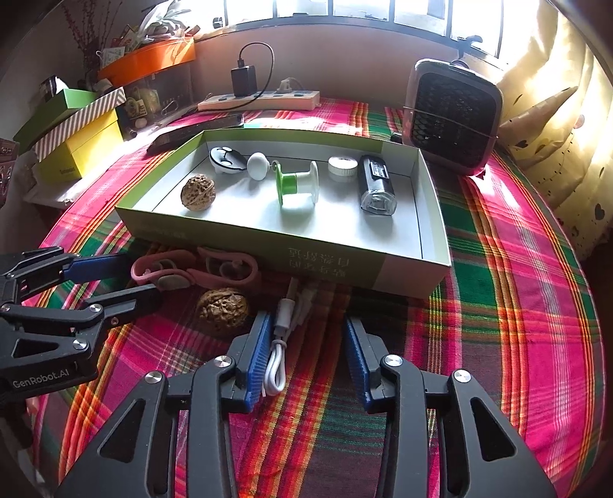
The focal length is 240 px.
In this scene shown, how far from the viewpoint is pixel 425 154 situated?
23.7 centimetres

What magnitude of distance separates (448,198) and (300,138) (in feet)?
0.536

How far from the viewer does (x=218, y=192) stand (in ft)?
0.668

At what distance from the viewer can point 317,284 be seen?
0.143m

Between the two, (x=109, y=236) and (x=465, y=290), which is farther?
(x=109, y=236)

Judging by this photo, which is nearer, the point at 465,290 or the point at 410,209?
the point at 465,290

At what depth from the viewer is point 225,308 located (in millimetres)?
109

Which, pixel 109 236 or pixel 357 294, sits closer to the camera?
pixel 357 294

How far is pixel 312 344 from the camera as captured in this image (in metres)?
0.120

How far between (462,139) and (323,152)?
16.3 cm

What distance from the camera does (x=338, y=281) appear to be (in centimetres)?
14.0

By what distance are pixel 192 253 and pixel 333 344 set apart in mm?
109

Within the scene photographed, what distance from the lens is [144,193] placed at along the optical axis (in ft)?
0.565

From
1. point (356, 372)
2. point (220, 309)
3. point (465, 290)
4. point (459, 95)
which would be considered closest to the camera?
point (356, 372)

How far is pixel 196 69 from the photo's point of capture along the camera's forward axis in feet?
1.503

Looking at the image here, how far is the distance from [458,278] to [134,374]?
22.5cm

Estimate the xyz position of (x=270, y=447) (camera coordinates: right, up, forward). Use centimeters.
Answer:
(-1.6, -9.1, 8.5)

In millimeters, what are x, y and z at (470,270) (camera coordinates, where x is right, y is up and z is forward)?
(126, -10, 147)

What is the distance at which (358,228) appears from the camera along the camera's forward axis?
0.171 meters

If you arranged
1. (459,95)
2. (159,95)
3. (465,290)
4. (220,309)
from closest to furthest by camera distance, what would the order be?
(220,309), (465,290), (459,95), (159,95)

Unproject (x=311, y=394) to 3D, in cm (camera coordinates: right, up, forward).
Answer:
(0.3, -6.8, 10.3)

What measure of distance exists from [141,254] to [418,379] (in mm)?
201

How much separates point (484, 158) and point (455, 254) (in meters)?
0.149
